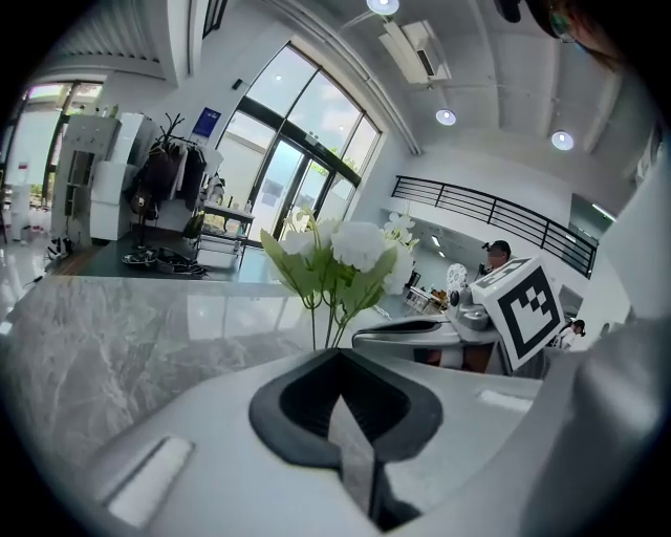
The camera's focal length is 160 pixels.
Input: camera-to-spot at <434, 201> minus camera-to-spot at <477, 223>? (Unit: metres) Round it.
Output: 0.8
Input: If I'm looking through this camera, how far away is the spot at <366, 192>? (Unit: metres) Round it.
Output: 4.2
Input: Which is closer: the spot at <468, 361>, the spot at <285, 158>?
Output: spot at <468, 361>
